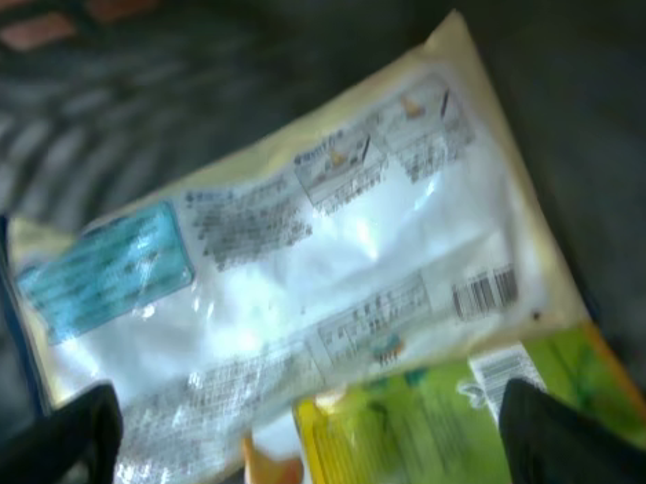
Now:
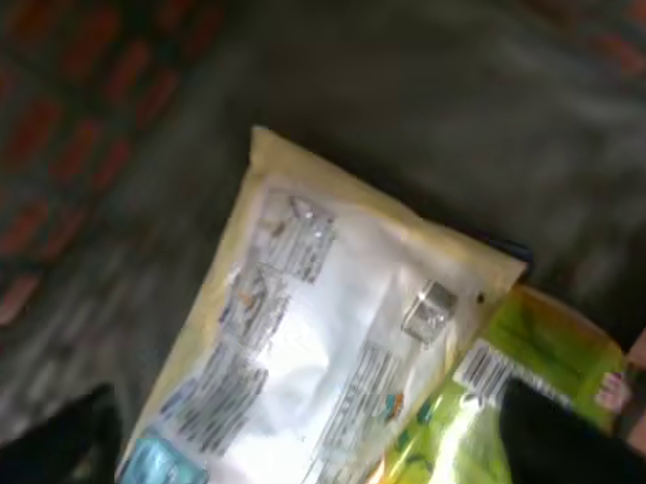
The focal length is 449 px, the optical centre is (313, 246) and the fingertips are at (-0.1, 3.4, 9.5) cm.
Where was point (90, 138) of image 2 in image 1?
out of view
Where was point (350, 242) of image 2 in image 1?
[472, 170]
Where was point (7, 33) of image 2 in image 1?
out of view
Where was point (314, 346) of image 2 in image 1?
[371, 240]
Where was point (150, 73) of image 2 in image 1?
out of view
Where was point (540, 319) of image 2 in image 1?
[594, 363]
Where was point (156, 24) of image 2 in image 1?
out of view
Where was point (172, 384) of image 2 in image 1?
[210, 183]
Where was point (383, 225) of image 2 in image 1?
[507, 181]
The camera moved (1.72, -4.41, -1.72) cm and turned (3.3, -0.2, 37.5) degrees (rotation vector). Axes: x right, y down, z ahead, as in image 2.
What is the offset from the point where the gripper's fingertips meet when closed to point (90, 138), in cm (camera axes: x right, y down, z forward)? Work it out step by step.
Match in image 1: out of view, so can't triangulate
Depth ≈ 18.0 cm
Right of the camera = (x - centre x) × depth / focal length = (90 - 313) × 18.0 / 449 = -8.9 cm
Down from the camera = (y - centre y) × depth / focal length = (138 - 246) × 18.0 / 449 = -4.3 cm
From the fingertips = (right, down, depth) - fingertips = (-8.9, -4.3, 18.0) - (-0.1, 3.4, 9.5) = (-8.8, -7.7, 8.5) cm
Is that point where the fingertips would close? no
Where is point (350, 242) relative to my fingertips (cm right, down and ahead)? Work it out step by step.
Match in image 1: (472, 170)
Lens distortion: small
Without the rotation = (472, 170) rotated by (-3.3, 0.2, -37.5) degrees = (401, 114)
Shift in y = 114 - 242 = -128 px
Pixels from centre = 114 - 246 = -132 px
Depth = (focal length × move down - pixels from centre × move ahead) / shift = (449 × (-4.41) - (-132) × (-1.72)) / (-128) = (-1980.09 - 227.04) / (-128) = -2207.13 / (-128) = 17.2 cm
Right of the camera = (x - centre x) × depth / focal length = (350 - 313) × 17.2 / 449 = 1.4 cm
Down from the camera = (y - centre y) × depth / focal length = (242 - 246) × 17.2 / 449 = -0.2 cm
From the fingertips = (right, down, depth) - fingertips = (1.4, -0.2, 17.2) - (-0.1, 3.4, 9.5) = (1.5, -3.6, 7.7) cm
Is that point where the fingertips would close? no
